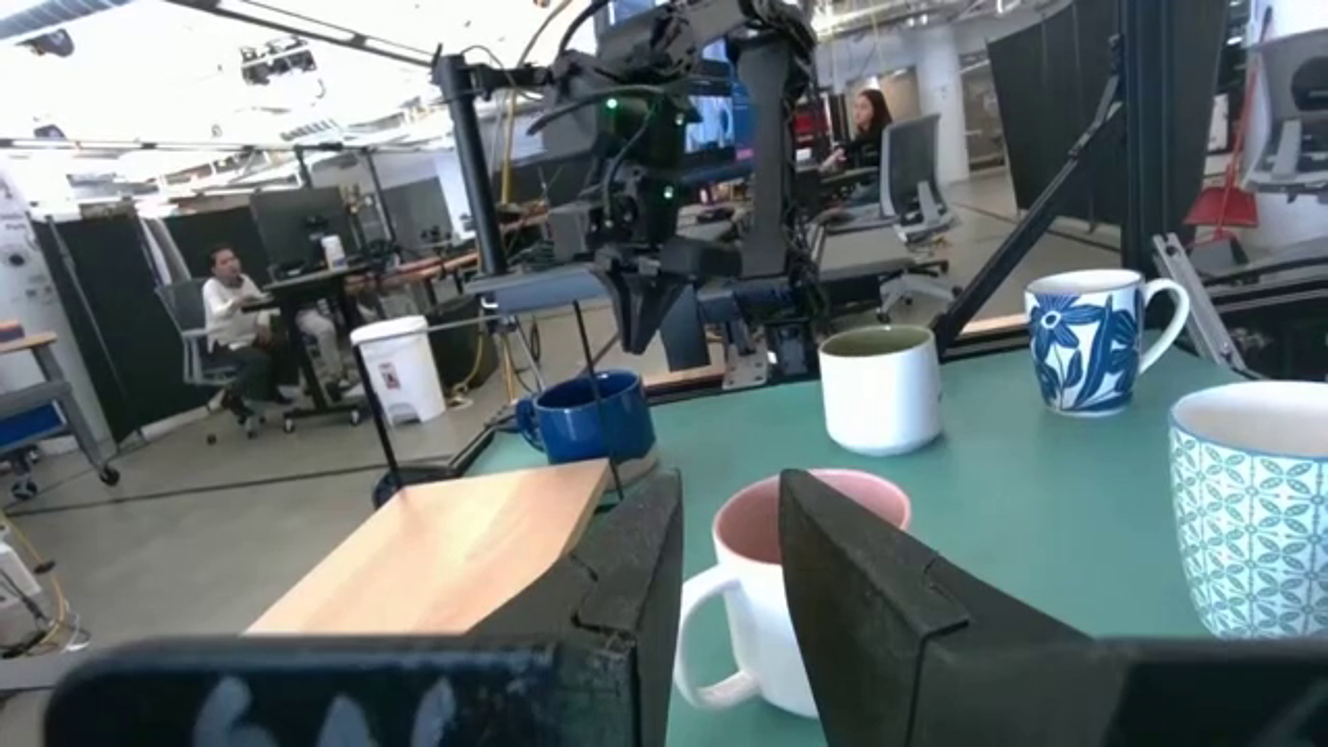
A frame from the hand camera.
In a left-right flipped copy of this picture, which side would the blue mug seen at (561,416) be on relative to the white mug seen at (878,360), right or left?
Right

To keep a tool well away from the white mug seen at (878,360), on which side of the blue-rimmed mug seen at (1086,303) should it wait, right or left in the image?
Right

To keep a tool well away from the blue-rimmed mug seen at (1086,303), on which side of the blue mug seen at (561,416) should it wait, right or left in the image?
Left

